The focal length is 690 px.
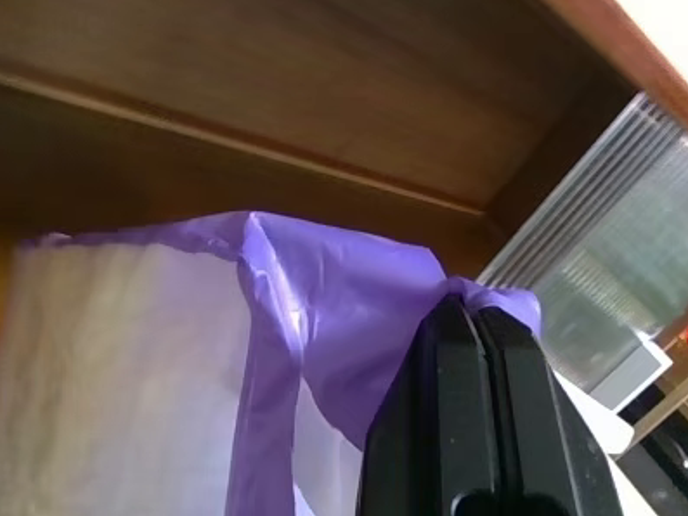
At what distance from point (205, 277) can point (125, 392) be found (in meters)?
0.022

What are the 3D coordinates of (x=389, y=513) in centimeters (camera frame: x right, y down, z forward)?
(0.5, 2.6, 6.8)

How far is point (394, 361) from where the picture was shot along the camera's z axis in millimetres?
106

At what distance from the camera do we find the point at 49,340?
4.54 inches

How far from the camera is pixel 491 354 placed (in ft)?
0.295

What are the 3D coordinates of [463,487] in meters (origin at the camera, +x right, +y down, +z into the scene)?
(0.012, 0.024, 0.069)

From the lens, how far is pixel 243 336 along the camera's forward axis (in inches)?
4.28

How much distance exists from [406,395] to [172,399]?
0.047m

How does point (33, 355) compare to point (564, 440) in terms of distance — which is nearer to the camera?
point (564, 440)

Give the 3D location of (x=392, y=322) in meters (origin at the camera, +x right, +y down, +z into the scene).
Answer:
(0.008, 0.010, 0.109)

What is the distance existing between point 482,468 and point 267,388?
1.82 inches

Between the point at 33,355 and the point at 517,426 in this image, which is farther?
the point at 33,355

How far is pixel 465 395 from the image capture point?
8.0 centimetres

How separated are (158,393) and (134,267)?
0.021 meters

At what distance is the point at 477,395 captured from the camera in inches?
3.18

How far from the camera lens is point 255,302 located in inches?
4.27

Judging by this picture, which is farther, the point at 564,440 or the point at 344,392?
the point at 344,392

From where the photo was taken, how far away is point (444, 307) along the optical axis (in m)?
0.104

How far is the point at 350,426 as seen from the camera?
0.356ft
